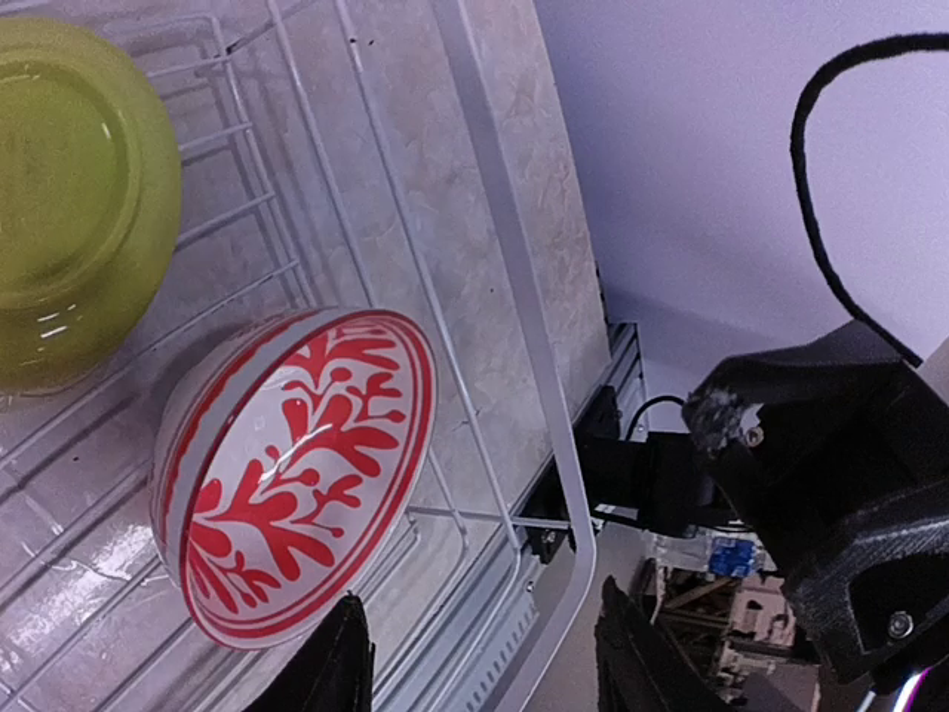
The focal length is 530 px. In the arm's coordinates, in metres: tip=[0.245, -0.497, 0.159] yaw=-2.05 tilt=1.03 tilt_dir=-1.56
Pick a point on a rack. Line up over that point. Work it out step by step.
Rack: pixel (74, 422)
Spot straight below the gripper: (169, 484)
Error right in the picture ≈ -0.036 m
Error up in the picture ≈ 0.029 m
Picture right, in the arm's axes = (cos(yaw), sin(yaw)) = (cos(-2.05), sin(-2.05)) = (-0.461, -0.887)
Picture up, in the arm's axes = (-sin(yaw), cos(yaw)) = (0.887, -0.461)
Move = error right × picture right + error up × picture up = -0.036 × (-0.461, -0.887) + 0.029 × (0.887, -0.461) = (0.042, 0.019) m
Goal = tip + move = (0.245, -0.497) + (0.042, 0.019) = (0.287, -0.478) m
Distance to move = √(0.042² + 0.019²) = 0.046 m
Lined up already (within 0.02 m)? 0.046 ≥ 0.02, so no
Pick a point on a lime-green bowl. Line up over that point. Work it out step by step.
Lime-green bowl: pixel (91, 163)
Spot straight below the gripper: (169, 484)
Error right in the picture ≈ -0.049 m
Error up in the picture ≈ 0.096 m
Picture right, in the arm's axes = (cos(yaw), sin(yaw)) = (cos(-2.05), sin(-2.05)) = (-0.461, -0.887)
Picture up, in the arm's axes = (-sin(yaw), cos(yaw)) = (0.887, -0.461)
Move = error right × picture right + error up × picture up = -0.049 × (-0.461, -0.887) + 0.096 × (0.887, -0.461) = (0.108, -0.001) m
Goal = tip + move = (0.245, -0.497) + (0.108, -0.001) = (0.353, -0.498) m
Distance to move = √(0.108² + (-0.001)²) = 0.108 m
Lined up already (within 0.02 m)? 0.108 ≥ 0.02, so no
